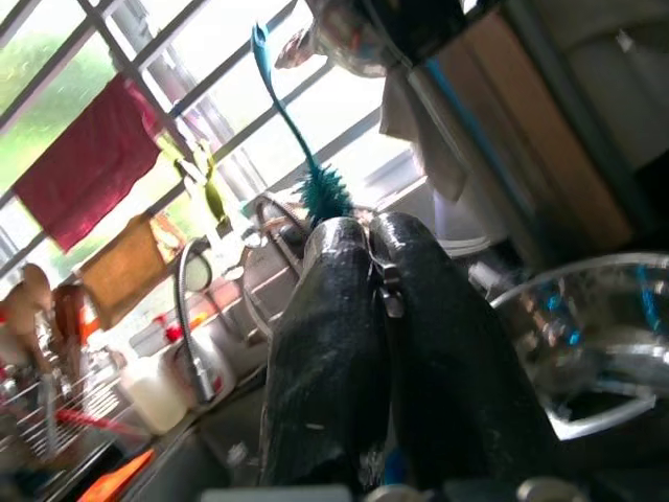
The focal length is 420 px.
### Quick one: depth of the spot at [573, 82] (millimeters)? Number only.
329

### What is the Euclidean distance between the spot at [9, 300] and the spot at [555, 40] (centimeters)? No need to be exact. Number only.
89

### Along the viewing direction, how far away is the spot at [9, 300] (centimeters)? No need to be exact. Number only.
74

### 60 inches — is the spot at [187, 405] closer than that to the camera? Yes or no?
yes

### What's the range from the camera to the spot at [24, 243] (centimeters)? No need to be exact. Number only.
90

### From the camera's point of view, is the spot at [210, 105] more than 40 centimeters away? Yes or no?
yes

